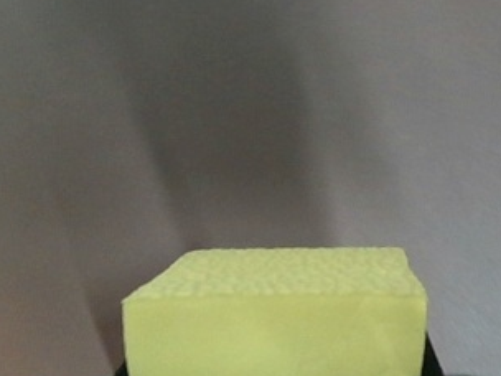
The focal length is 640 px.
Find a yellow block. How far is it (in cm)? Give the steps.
Location: (272, 360)
Edge pixels: (131, 374), (419, 374)
Span in the image = 419 - 131 = 288 px
Real span ≈ 5.6 cm
Distance from the camera = focal length · real span / span in the image = 640 · 5.6 / 288 = 12.4 cm
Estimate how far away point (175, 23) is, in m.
0.303
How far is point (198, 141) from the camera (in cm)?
29.8
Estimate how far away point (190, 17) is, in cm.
30.3
